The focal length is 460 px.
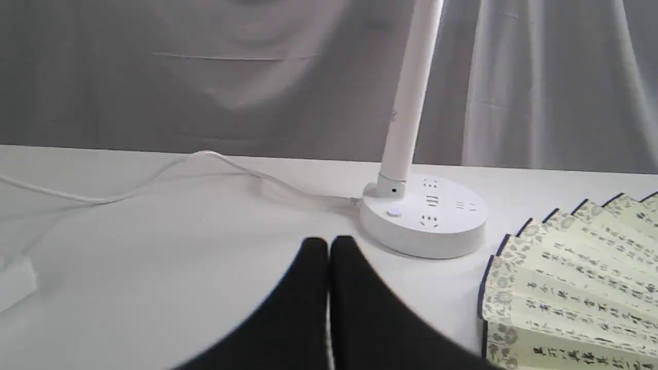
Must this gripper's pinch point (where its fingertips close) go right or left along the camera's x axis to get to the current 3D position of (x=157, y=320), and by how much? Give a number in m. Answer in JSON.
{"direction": "left", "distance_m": 0.142}

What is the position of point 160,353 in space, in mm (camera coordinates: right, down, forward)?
(-127, 153, 364)

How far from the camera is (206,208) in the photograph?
1.842 feet

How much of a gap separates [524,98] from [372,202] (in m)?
1.034

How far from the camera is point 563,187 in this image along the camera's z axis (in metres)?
0.669

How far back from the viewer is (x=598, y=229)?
0.574 m

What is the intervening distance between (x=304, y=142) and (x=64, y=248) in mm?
998

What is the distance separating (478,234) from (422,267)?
2.94 inches

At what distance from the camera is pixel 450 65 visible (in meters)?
1.353

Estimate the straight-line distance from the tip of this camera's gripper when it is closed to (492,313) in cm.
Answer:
35.4

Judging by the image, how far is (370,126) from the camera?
141.0 centimetres

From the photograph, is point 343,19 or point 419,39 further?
point 343,19

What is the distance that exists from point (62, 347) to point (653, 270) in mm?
574

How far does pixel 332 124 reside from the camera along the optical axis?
1.420 meters

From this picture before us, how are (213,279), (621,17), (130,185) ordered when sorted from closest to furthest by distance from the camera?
(213,279)
(130,185)
(621,17)

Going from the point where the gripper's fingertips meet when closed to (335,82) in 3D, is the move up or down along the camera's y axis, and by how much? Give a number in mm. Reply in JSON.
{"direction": "up", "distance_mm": 255}

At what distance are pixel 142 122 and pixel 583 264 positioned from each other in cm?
126.8

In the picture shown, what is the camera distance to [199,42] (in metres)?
1.363

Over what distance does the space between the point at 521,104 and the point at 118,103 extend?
3.979ft

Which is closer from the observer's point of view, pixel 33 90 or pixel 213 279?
pixel 213 279

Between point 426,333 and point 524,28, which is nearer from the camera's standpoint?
point 426,333

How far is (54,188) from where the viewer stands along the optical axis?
59.0 centimetres

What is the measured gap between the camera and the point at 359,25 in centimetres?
133.5

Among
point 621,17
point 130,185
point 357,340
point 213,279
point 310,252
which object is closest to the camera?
point 357,340

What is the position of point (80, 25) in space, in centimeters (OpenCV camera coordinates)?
(-70.1, -38.1, 135.1)

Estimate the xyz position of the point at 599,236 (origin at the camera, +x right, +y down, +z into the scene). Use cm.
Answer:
(33.0, 9.4, 55.9)

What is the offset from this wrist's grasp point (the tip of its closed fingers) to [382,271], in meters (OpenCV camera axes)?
(0.058, 0.086, 0.348)
